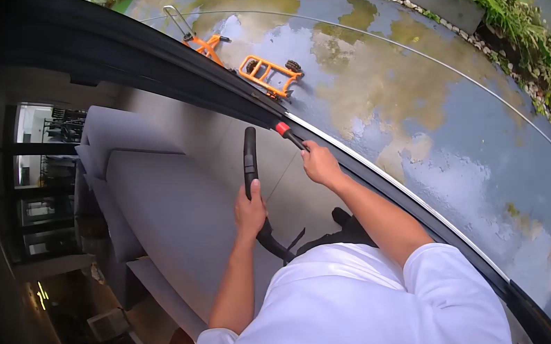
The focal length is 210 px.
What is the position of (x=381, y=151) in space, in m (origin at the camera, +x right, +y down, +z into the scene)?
(0.742, -0.150, 1.374)

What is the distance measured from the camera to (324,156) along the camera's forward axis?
1.552 ft

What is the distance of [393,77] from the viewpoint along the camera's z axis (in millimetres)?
1333

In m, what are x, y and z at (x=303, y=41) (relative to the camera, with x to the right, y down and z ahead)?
(0.234, -1.175, 1.645)

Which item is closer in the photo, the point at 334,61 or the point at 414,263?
the point at 414,263

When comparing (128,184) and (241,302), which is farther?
(128,184)

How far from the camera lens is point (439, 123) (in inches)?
47.80

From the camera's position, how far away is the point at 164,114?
1.694 m

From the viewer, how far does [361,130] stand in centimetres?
143.3

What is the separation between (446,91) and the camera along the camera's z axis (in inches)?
46.42

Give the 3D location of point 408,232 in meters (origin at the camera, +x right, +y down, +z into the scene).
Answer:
(0.242, 0.109, 0.323)

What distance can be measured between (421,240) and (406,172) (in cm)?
118.5

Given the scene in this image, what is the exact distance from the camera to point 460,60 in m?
1.082

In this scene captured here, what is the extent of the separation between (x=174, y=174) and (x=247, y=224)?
1437 mm

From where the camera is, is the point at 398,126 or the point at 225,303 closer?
the point at 225,303

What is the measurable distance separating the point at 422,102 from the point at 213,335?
176.8cm

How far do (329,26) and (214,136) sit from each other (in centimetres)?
146.1

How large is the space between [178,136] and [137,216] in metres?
0.794

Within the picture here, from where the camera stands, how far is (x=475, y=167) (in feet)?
3.546

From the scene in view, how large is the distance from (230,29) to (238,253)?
2.412m

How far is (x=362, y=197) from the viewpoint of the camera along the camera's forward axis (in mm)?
397

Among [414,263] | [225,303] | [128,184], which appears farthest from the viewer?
[128,184]

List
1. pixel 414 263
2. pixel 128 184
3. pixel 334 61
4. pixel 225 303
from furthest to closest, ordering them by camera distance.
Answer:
1. pixel 334 61
2. pixel 128 184
3. pixel 225 303
4. pixel 414 263
